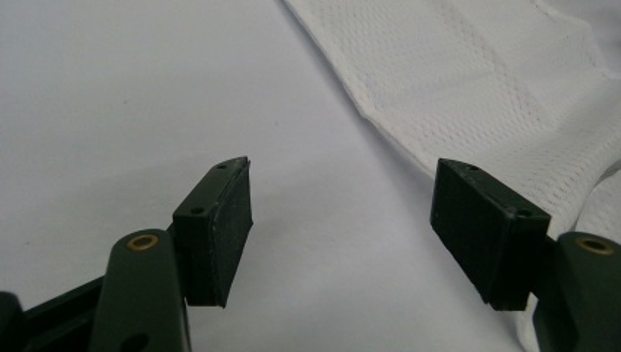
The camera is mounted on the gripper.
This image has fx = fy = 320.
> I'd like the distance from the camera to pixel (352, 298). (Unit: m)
0.135 m
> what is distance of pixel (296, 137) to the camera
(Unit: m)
0.163 m
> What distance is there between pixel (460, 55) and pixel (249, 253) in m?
0.211 m
